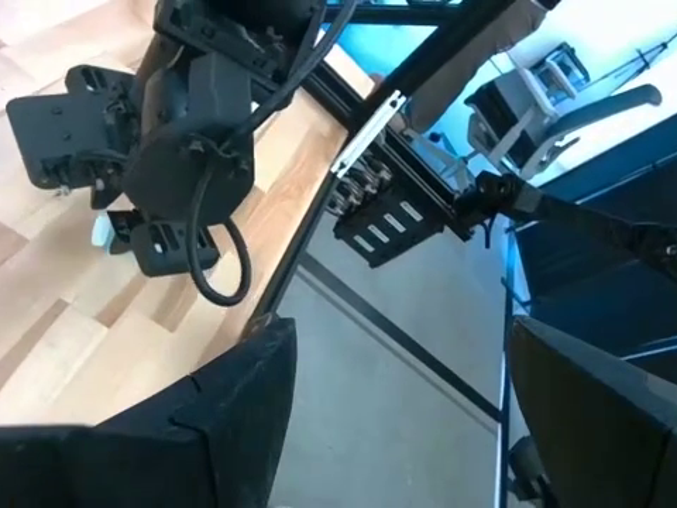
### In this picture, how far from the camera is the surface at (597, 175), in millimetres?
2529 millimetres

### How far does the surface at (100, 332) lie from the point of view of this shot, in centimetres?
36.8 centimetres

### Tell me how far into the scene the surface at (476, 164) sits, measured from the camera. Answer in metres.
2.437 metres

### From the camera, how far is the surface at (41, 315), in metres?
0.349 metres

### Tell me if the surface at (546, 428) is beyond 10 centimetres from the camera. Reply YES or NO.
NO

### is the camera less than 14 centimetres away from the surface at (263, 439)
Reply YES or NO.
YES

